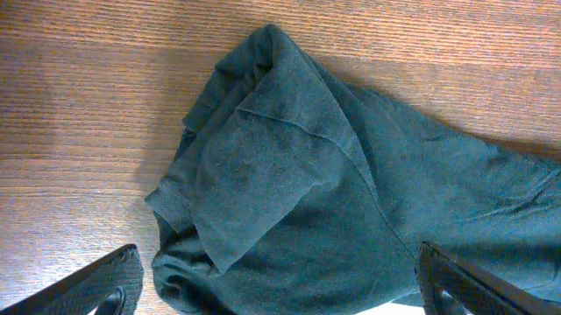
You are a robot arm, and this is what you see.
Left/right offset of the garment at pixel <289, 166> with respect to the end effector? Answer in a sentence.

The lateral offset of the garment at pixel <289, 166> from the gripper fingertips is 0.6 centimeters right.

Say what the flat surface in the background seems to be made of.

It seems to be made of wood, or a wood-look material, with visible grain.

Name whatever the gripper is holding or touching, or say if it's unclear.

Nothing clearly held; possibly touching dark cloth

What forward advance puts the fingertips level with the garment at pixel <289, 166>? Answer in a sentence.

The gripper's remaining advance to be level with the garment at pixel <289, 166> is 8.8 centimeters.

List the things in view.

Dark teal cloth, wooden surface, dark gripper fingers

